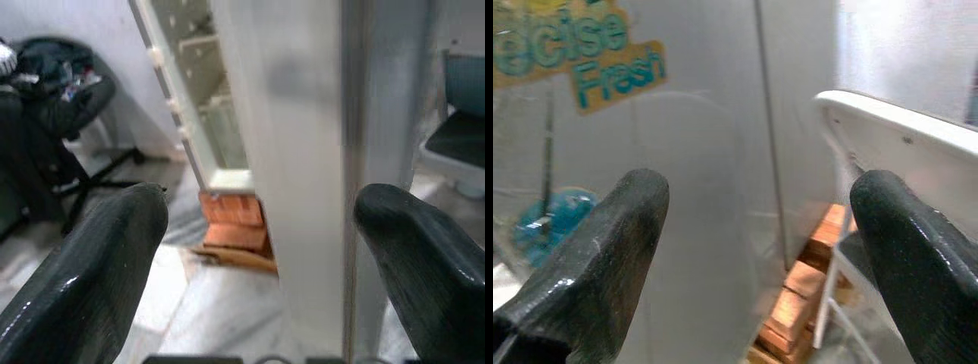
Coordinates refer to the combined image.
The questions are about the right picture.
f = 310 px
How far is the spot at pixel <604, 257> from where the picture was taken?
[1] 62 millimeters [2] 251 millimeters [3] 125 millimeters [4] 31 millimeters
[1] 62 millimeters
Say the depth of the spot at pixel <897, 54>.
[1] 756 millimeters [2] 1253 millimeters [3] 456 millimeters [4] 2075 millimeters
[1] 756 millimeters
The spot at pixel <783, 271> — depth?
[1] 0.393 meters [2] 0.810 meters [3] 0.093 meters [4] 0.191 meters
[2] 0.810 meters
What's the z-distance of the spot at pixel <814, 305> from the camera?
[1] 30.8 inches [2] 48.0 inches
[1] 30.8 inches
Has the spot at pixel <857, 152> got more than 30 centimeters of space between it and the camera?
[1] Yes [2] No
[1] Yes
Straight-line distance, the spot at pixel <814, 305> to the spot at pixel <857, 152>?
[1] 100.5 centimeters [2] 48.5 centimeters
[2] 48.5 centimeters
